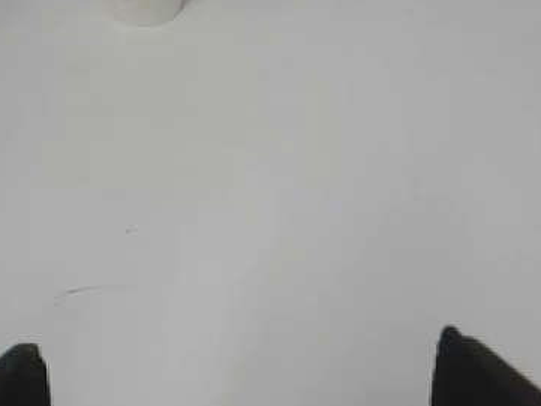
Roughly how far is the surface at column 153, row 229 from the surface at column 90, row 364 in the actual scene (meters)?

0.088

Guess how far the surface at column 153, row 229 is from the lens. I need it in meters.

0.410

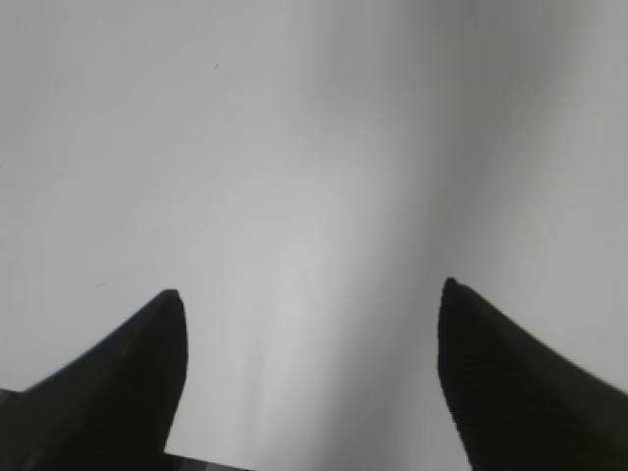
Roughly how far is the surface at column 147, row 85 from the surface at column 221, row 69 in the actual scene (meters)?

0.047

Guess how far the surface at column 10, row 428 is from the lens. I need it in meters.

0.066

